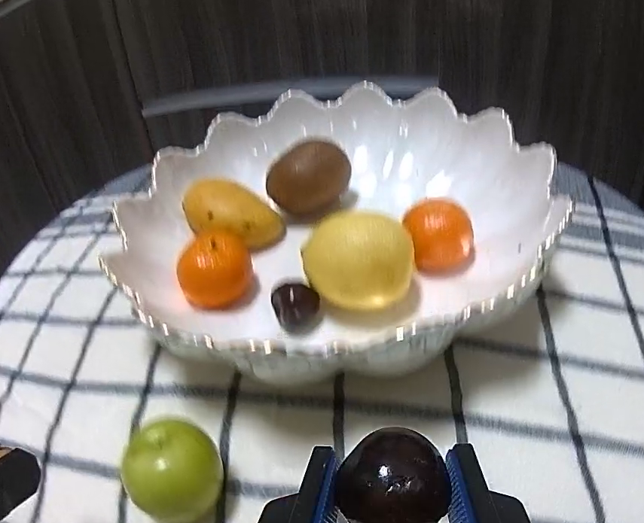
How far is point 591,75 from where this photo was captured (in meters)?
0.656

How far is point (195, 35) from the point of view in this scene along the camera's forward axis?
770 millimetres

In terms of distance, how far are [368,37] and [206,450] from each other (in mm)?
720

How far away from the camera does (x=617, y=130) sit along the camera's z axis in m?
0.702

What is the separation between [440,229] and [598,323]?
115 millimetres

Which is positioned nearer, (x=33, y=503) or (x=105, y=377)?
(x=33, y=503)

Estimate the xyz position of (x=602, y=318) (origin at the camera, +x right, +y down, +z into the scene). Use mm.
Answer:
(173, 31, 249)

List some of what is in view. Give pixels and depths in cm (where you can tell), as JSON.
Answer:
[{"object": "green apple", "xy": [172, 470], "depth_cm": 17.3}, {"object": "small dark plum", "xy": [296, 305], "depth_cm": 25.8}, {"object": "yellow mango", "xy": [230, 214], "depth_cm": 31.1}, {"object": "larger dark plum", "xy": [394, 486], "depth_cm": 9.6}, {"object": "scalloped white bowl", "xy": [535, 240]}, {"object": "brown kiwi", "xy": [308, 177], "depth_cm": 32.5}]

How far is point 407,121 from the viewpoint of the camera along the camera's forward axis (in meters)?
0.368

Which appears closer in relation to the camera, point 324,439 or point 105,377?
point 324,439

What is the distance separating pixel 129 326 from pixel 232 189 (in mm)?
119

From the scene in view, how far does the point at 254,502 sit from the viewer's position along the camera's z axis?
0.197m

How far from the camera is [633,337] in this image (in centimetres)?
23.4

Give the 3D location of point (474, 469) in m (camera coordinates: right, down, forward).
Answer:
(0.034, 0.047, 0.094)

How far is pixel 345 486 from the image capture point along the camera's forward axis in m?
0.102

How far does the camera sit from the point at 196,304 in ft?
0.916

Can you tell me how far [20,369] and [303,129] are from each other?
0.970ft

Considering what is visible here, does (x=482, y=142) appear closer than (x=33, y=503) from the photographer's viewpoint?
No
